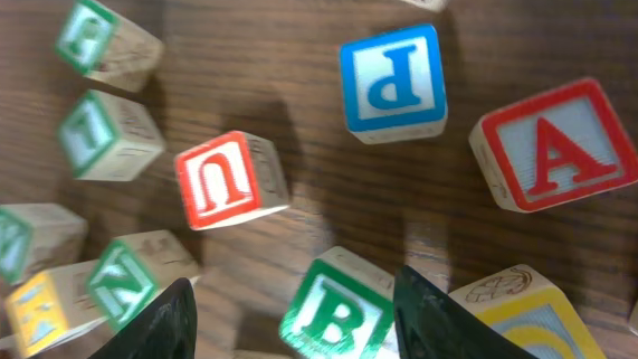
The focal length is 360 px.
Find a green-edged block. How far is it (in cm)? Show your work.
Location: (337, 320)
Edge pixels: (295, 298), (380, 347)
Size in the image = sqrt((380 - 295)^2 + (347 - 298)^2) = 98 px
Real size: about 3.0 cm
Depth = focal length * real size / size in the image = 360 * 3.0 / 98 = 11.0 cm
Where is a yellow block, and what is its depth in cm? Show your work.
Location: (37, 318)
Edge pixels: (24, 283), (47, 347)
Size in the image = sqrt((47 - 24)^2 + (347 - 283)^2) = 68 px
Real size: about 3.1 cm
Depth = focal length * real size / size in the image = 360 * 3.1 / 68 = 16.4 cm
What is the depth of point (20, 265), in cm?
17.0
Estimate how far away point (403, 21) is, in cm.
14.2
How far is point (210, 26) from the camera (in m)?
0.175
